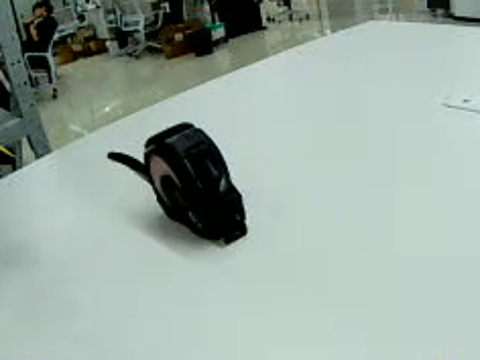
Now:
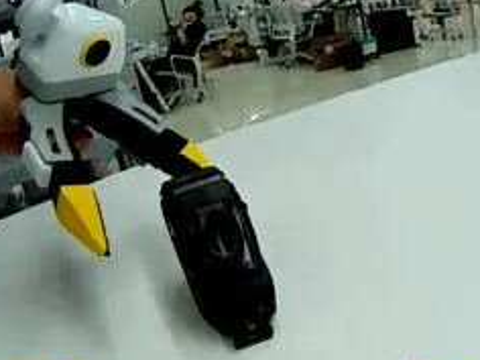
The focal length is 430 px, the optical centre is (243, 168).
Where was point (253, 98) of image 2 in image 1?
[104, 91]
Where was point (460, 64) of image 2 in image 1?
[318, 44]
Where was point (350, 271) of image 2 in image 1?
[280, 190]
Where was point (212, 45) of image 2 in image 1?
[61, 41]
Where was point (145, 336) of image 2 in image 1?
[147, 256]
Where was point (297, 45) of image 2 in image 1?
[147, 35]
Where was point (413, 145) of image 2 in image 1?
[297, 108]
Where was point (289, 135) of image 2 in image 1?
[190, 110]
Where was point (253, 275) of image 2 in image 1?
[225, 194]
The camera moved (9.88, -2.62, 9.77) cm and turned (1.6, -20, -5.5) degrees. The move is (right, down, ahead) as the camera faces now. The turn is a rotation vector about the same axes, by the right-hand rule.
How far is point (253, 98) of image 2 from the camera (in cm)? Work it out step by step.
Same point in image 1: (104, 91)
Lens distortion: too large to triangulate
Estimated depth ≈ 405.3 cm
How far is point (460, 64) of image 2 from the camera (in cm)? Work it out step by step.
Same point in image 1: (318, 44)
Lens distortion: too large to triangulate
Estimated depth ≈ 76.0 cm
